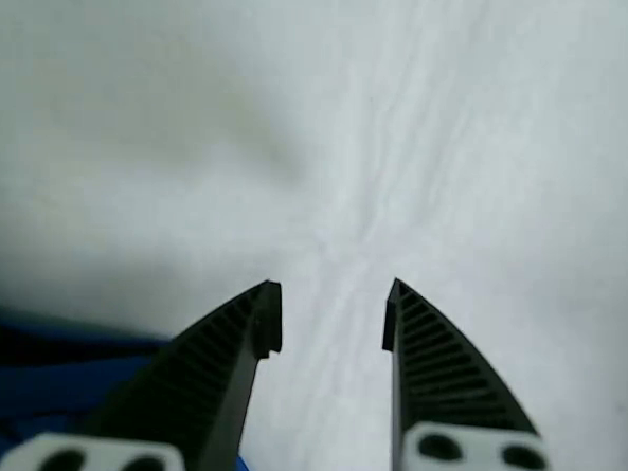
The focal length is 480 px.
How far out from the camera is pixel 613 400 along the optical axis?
0.195 m

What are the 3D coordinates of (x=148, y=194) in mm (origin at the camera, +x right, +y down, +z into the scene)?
(-55, -14, 157)

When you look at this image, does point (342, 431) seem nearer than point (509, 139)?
No

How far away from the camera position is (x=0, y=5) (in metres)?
0.134

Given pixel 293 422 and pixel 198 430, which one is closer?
pixel 198 430

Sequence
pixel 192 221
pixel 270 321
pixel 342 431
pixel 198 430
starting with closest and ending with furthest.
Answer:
pixel 198 430
pixel 270 321
pixel 192 221
pixel 342 431

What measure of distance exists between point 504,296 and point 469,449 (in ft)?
0.363

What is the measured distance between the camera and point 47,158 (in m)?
0.151

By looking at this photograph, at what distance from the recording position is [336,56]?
0.141 meters

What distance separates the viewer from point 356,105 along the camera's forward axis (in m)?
0.146

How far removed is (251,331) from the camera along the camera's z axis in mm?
114

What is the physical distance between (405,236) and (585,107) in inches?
2.65

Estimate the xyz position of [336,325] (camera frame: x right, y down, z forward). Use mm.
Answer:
(8, 33, 179)

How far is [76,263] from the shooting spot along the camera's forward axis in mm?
166

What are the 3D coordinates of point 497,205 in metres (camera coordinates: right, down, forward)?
(0.061, -0.010, 0.160)

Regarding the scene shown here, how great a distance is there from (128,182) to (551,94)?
0.135 metres

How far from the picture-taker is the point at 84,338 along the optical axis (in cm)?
17.6

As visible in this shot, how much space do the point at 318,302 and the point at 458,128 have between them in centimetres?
7.6

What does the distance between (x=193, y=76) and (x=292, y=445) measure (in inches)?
5.91

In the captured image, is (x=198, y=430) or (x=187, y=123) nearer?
(x=198, y=430)

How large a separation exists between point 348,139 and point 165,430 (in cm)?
10.0

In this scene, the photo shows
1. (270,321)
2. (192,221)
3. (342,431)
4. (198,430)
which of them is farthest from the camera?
(342,431)

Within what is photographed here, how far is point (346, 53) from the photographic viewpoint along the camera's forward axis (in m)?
0.140
